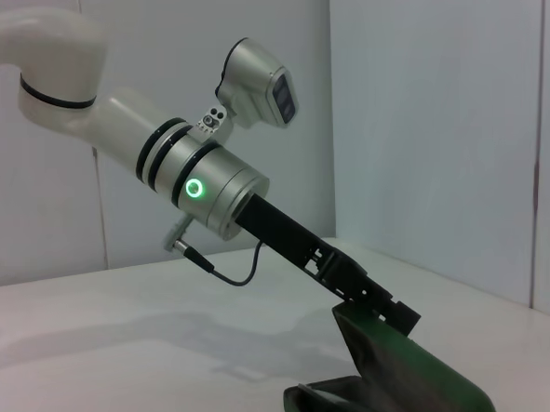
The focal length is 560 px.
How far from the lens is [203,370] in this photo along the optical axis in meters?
0.49

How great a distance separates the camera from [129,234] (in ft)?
2.65

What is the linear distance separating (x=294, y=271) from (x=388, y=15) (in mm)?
367

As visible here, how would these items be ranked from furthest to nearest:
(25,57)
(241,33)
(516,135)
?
(241,33) > (516,135) > (25,57)

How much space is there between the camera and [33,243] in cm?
75.1

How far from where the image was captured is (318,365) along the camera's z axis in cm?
49.6

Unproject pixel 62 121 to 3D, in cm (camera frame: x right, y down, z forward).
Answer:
(-15.3, -6.1, 41.4)

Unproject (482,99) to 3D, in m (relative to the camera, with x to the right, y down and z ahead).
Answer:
(0.233, -0.120, 0.635)

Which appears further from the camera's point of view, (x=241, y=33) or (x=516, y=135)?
(x=241, y=33)

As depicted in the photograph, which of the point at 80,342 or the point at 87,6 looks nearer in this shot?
the point at 80,342

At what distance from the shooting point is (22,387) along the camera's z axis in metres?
0.48

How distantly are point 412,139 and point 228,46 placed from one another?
0.973 ft

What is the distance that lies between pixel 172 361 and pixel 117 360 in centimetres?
5.1

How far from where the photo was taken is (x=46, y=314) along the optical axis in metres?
0.64

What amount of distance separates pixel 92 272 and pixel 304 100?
1.354 feet

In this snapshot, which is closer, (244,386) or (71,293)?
(244,386)

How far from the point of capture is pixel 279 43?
858 mm

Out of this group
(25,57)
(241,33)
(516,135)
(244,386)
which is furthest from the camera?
(241,33)

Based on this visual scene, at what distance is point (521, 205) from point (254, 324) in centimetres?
31.4

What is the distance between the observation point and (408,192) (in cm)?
77.2

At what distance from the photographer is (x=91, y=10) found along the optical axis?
72.7 centimetres

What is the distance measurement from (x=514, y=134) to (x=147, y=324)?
0.44 meters

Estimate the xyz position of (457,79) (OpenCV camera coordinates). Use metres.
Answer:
(0.214, -0.148, 0.665)
